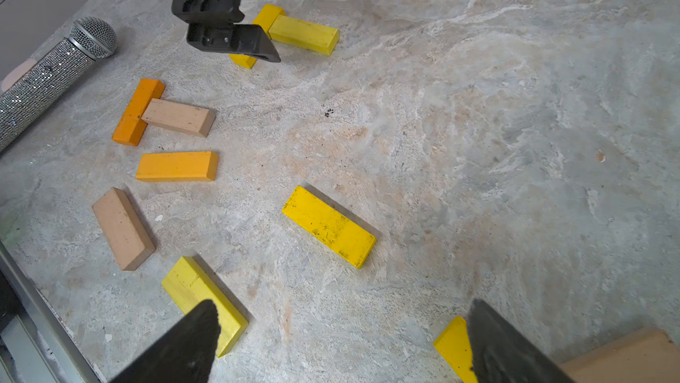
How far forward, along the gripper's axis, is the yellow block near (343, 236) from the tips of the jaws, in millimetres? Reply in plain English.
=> In the pointing direction, the distance still to close between the jaws and the yellow block near (343, 236) is 128 mm.
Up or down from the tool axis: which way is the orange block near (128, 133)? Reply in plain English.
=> To aim directly at the orange block near (128, 133), the end effector must shift, in its own frame, down.
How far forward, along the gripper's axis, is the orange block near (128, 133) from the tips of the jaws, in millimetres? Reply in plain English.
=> In the pointing direction, the distance still to close between the jaws and the orange block near (128, 133) is 254 mm.
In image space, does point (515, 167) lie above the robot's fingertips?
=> Yes.
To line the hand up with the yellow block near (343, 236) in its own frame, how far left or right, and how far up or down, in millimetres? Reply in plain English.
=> To center the yellow block near (343, 236) on the tool axis, the gripper moves 3 mm right and 82 mm down.
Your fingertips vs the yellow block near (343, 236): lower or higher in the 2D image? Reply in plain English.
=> In the 2D image, the fingertips appear lower than the yellow block near (343, 236).
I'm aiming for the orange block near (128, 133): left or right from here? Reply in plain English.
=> The orange block near (128, 133) lies to the gripper's left.
